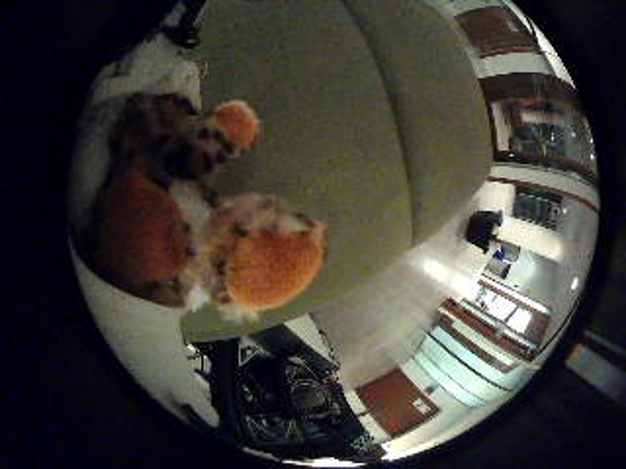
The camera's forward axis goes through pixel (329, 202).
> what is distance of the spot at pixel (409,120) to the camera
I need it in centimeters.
about 17.5 centimeters
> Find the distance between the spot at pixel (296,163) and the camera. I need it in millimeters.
about 135 millimeters
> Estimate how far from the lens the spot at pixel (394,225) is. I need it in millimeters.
about 197 millimeters
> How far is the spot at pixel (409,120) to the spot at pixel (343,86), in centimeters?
about 10.5 centimeters
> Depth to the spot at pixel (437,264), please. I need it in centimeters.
about 112.5 centimeters
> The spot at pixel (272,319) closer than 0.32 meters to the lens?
yep
